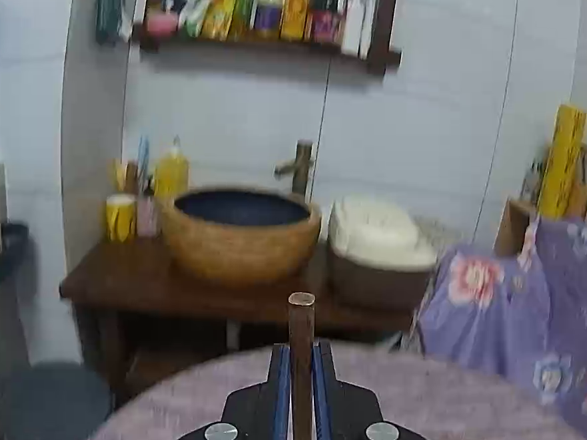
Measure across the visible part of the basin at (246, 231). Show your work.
Physical size: about 35.5 cm
Edges: (161, 237), (318, 237)
Size in pixels = 318 - 161 = 157 px
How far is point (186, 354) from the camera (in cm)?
104.3
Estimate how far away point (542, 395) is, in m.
0.89
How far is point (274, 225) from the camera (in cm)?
108.7
